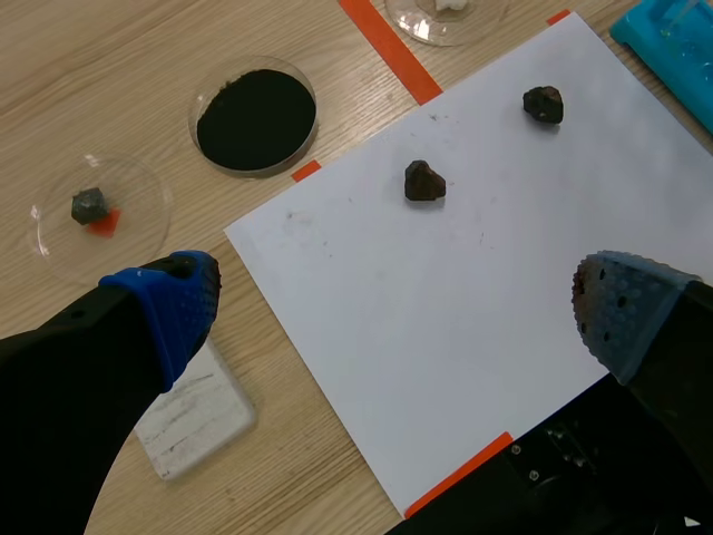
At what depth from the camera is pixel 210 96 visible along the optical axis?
12.27 inches

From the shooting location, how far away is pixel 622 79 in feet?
1.004

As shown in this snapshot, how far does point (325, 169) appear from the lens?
11.67 inches

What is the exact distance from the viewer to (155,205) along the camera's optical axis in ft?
0.967

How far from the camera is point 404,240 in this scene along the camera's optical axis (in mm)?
283

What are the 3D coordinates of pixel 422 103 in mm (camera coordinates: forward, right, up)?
(306, 44, 121)

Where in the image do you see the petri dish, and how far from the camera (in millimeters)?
[90,205], 275 millimeters

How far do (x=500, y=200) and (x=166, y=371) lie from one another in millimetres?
247

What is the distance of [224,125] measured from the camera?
0.999ft

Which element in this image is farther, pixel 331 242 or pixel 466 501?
pixel 331 242

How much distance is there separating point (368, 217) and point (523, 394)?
0.473 ft

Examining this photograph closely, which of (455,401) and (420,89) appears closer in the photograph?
(455,401)

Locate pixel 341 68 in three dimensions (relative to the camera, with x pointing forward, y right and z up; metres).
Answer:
(0.315, -0.014, 0.150)

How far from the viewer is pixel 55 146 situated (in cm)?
30.8

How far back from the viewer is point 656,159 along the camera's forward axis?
0.292 metres

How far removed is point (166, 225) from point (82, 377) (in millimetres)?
243

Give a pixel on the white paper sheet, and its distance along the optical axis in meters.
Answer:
(368, 369), 0.264 meters

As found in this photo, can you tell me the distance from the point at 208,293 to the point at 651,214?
0.952 ft

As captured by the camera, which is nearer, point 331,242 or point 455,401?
point 455,401
